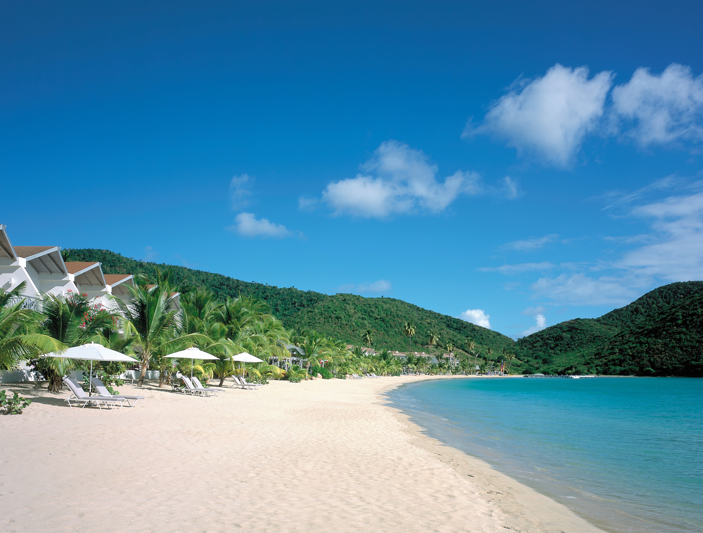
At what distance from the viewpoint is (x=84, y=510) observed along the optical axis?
5127mm

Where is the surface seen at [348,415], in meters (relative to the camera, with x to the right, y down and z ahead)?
(-0.11, 5.31, 16.96)

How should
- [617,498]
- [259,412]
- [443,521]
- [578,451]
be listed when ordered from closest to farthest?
[443,521]
[617,498]
[578,451]
[259,412]

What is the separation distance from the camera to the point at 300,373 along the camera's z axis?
36688mm

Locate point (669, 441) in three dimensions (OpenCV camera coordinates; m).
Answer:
(11.20, 6.17, 16.61)

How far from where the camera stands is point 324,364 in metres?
49.6

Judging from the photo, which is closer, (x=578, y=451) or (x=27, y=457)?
(x=27, y=457)

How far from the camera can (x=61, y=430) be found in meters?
9.77

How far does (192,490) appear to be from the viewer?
6.19 meters

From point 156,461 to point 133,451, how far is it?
0.84 m

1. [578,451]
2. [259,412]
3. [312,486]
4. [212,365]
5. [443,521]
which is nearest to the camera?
[443,521]

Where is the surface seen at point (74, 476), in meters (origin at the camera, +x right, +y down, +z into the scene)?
(-3.75, 2.85, 6.50)

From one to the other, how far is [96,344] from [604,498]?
13.2 meters

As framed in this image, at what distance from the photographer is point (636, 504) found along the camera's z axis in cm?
790

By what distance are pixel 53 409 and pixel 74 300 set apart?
4727 millimetres

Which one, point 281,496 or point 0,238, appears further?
point 0,238

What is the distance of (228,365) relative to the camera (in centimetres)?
2579

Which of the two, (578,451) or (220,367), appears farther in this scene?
(220,367)

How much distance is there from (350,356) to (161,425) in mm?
45795

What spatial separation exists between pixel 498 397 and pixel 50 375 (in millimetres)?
34566

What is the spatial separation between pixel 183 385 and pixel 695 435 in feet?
70.4

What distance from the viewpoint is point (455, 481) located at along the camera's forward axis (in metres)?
7.93

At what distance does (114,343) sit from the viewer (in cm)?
1897
